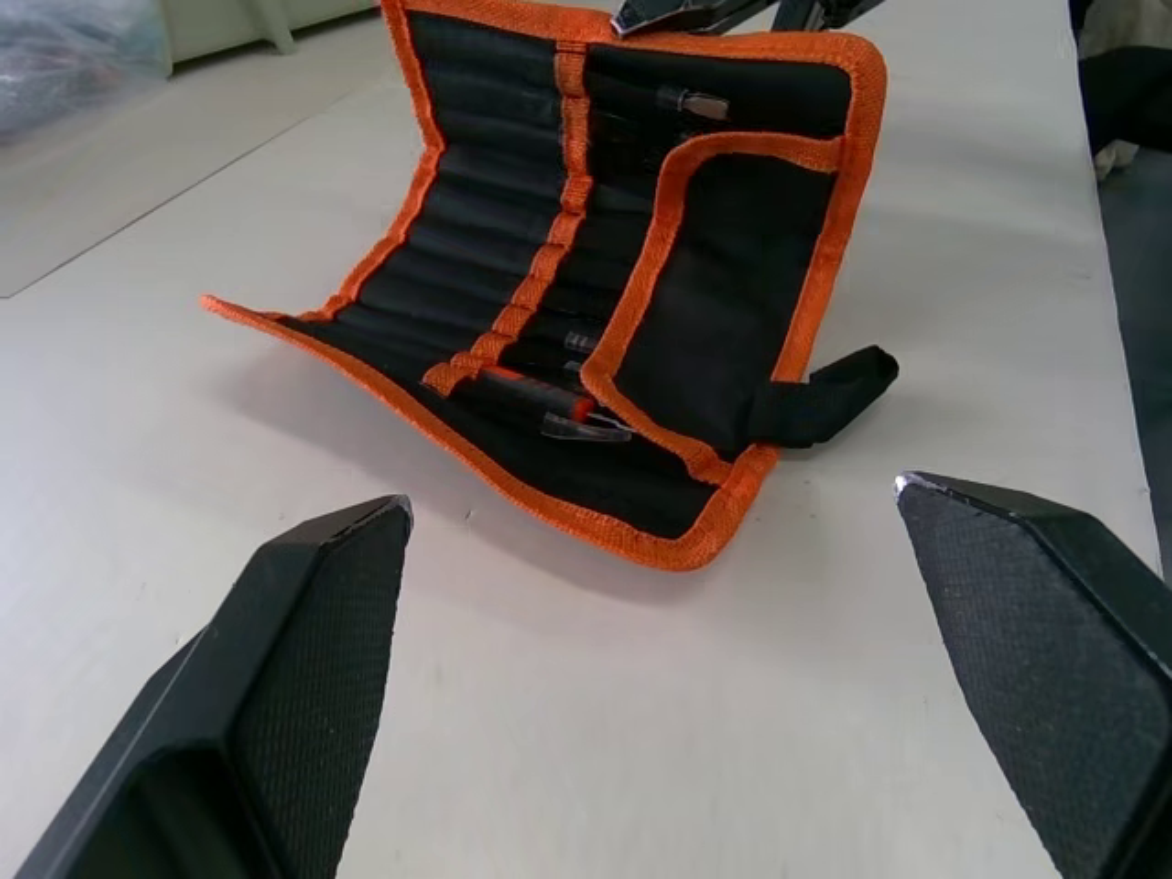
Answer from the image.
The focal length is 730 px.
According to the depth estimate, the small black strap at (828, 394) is 20.3 cm from the camera.
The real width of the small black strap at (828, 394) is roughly 2.0 cm.
